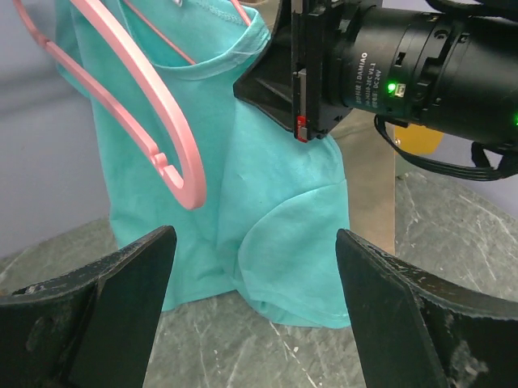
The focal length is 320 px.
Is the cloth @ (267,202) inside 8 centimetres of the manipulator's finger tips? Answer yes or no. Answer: no
